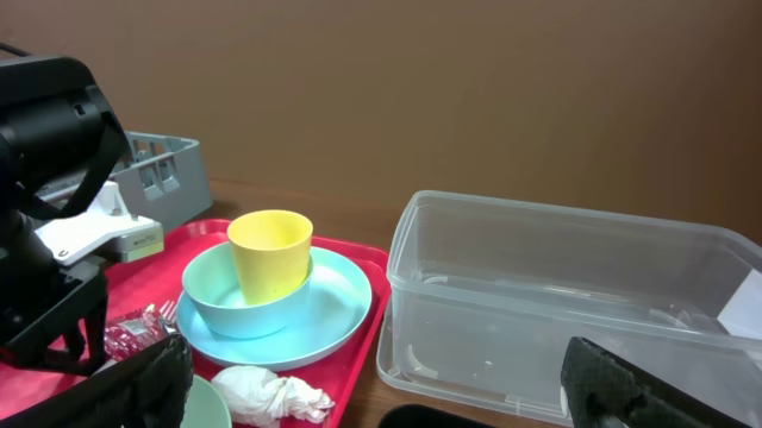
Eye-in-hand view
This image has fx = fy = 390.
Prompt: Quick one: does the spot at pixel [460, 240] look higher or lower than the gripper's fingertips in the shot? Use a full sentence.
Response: In the shot, the spot at pixel [460, 240] appears higher than the gripper's fingertips.

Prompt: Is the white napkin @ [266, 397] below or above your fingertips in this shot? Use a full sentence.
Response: The white napkin @ [266, 397] appears below the fingertips in the shot.

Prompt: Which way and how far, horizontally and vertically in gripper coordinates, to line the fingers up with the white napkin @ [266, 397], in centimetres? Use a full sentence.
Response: It's 7.7 cm left and 15.5 cm down in the gripper's frame.

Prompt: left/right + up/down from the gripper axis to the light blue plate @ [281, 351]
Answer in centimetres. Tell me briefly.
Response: It's 8.4 cm left and 17.7 cm down.

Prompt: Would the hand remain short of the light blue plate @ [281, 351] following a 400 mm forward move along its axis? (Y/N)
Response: N

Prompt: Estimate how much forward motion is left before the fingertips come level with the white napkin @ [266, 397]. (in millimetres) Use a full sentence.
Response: The fingertips would draw level with the white napkin @ [266, 397] after a forward move of 115 mm.

